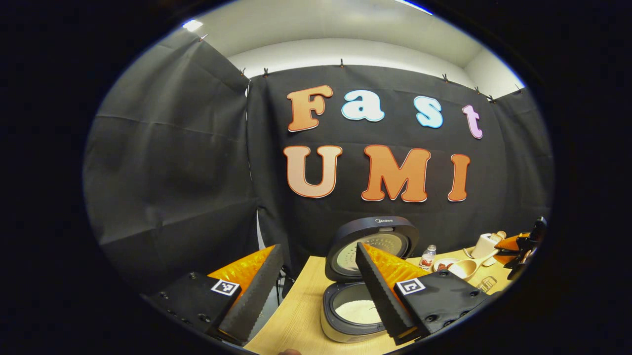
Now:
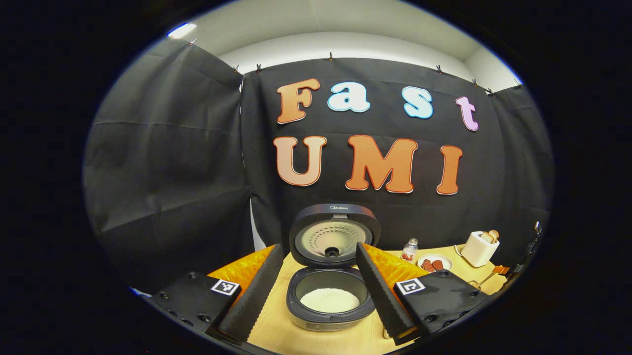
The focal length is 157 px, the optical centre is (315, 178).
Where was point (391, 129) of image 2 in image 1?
[405, 139]
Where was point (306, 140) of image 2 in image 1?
[320, 149]
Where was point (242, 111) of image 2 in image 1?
[248, 117]
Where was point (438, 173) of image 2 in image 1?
[448, 181]
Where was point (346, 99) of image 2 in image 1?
[361, 108]
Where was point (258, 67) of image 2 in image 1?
[266, 71]
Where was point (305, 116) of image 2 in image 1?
[318, 124]
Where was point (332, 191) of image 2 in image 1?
[346, 202]
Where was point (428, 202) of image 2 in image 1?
[440, 209]
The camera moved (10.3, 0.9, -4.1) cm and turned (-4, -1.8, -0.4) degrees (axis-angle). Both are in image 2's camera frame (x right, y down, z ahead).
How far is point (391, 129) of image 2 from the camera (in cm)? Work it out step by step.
In image 1: (405, 139)
Lens distortion: too large to triangulate
Depth by eye ≈ 72.7 cm
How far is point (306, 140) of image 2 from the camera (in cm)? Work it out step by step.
In image 1: (320, 149)
Lens distortion: too large to triangulate
Depth by eye ≈ 85.3 cm
